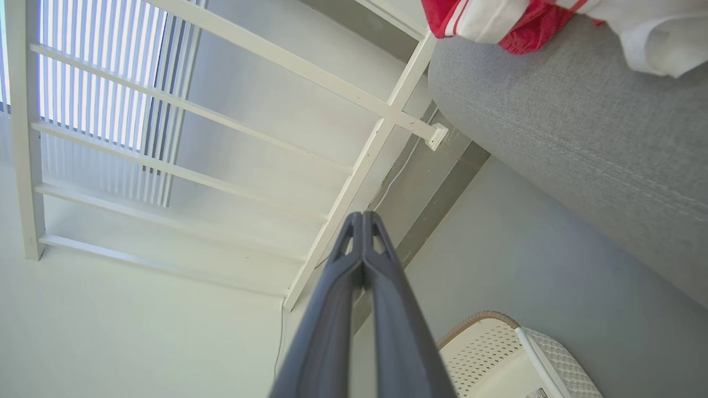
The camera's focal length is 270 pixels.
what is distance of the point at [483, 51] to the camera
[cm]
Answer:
25.7
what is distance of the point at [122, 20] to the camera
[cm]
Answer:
57.8
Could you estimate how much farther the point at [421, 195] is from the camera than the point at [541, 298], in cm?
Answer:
31.0
